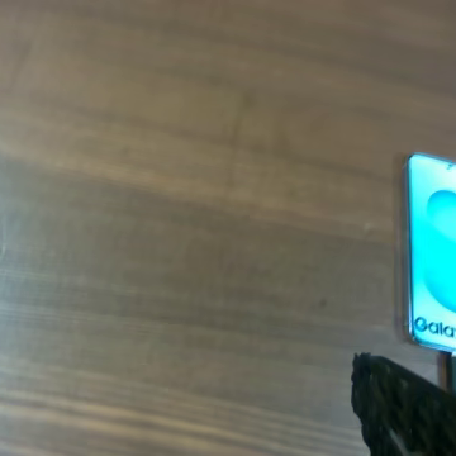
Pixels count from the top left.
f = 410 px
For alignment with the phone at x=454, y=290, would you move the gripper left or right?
right
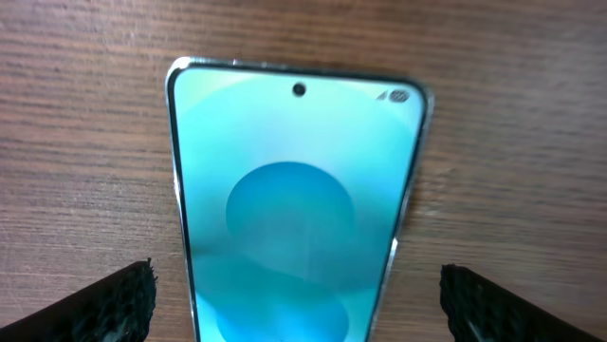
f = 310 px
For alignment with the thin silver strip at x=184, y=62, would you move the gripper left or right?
left
